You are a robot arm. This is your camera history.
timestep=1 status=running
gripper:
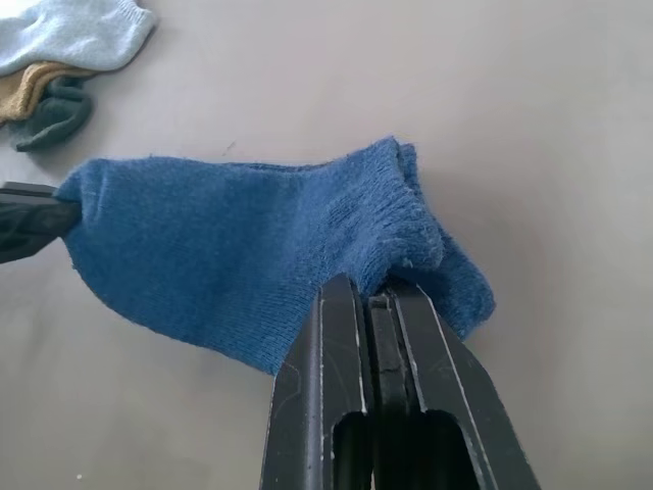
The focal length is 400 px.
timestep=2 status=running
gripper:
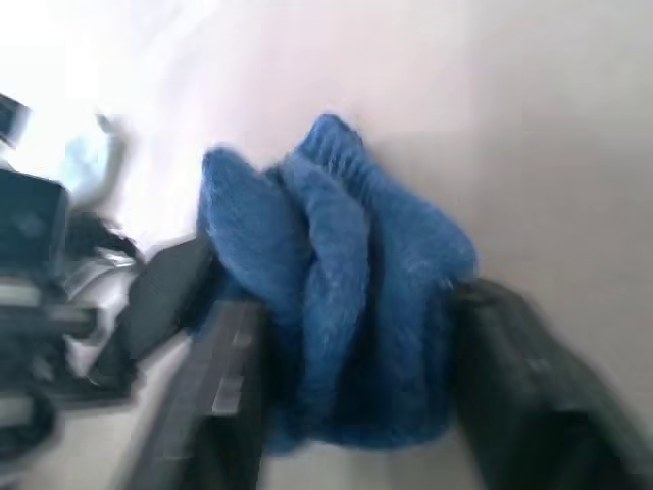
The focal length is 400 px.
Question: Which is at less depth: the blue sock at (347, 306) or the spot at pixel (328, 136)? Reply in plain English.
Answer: In the comparison between the blue sock at (347, 306) and the spot at pixel (328, 136), the closer to the camera is the blue sock at (347, 306).

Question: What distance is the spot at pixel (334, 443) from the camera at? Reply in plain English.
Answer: The camera depth at the spot at pixel (334, 443) is 7.9 cm.

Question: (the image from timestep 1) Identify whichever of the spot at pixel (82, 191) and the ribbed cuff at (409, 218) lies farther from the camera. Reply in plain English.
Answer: Between the spot at pixel (82, 191) and the ribbed cuff at (409, 218), the one lying at greater depth is the spot at pixel (82, 191).

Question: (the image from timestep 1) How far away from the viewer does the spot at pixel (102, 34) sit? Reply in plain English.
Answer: The z-distance from the camera to the spot at pixel (102, 34) is 28.1 cm.

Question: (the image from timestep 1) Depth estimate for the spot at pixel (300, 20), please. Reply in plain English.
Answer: Measured from the camera, the spot at pixel (300, 20) is 22.3 cm away.

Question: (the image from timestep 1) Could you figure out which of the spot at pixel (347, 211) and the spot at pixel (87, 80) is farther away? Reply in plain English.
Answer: As for the spot at pixel (347, 211) and the spot at pixel (87, 80), the farther away is the spot at pixel (87, 80).

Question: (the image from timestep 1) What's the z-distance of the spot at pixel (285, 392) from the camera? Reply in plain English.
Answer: The z-distance from the camera to the spot at pixel (285, 392) is 6.0 cm.

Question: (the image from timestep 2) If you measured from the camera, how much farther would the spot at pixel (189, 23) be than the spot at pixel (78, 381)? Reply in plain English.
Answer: Depth-wise, the spot at pixel (189, 23) exceeds the spot at pixel (78, 381) by 13.7 cm.

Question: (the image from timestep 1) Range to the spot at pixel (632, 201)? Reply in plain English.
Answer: The estimated depth of the spot at pixel (632, 201) from the camera is 12.6 cm.

